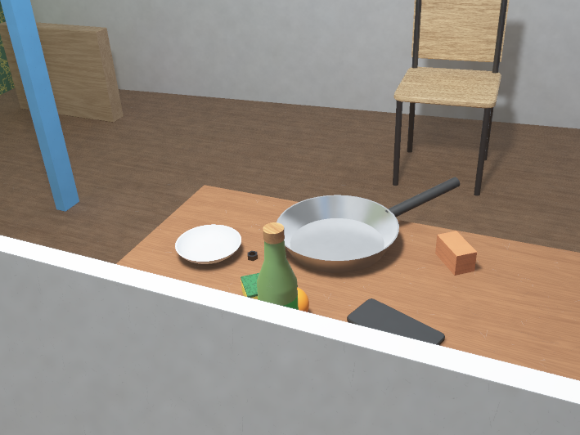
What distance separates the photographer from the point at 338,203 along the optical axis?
1.332 meters

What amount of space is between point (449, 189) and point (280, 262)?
0.547 m

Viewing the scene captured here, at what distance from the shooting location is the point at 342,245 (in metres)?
1.244

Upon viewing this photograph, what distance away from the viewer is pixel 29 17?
2563mm

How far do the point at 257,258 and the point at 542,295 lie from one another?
0.518m

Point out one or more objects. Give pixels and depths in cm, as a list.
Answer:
- phone [393, 322]: 103.9 cm
- block [456, 253]: 114.0 cm
- bowl [208, 244]: 126.9 cm
- pan [347, 229]: 129.4 cm

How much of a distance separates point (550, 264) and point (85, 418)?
87.3 centimetres

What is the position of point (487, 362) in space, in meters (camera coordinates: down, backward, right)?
(0.097, -0.424, 0.132)

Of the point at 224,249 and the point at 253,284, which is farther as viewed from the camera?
the point at 224,249

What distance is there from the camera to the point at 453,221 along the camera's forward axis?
108.37 inches

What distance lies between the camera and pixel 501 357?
974 mm

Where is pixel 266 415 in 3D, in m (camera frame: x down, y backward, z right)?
(0.165, -0.526, -0.020)

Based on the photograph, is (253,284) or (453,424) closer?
(453,424)

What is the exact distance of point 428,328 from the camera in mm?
1024

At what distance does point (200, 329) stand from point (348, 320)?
57.8 cm

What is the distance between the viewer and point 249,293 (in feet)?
3.544

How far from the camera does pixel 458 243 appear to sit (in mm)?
1166
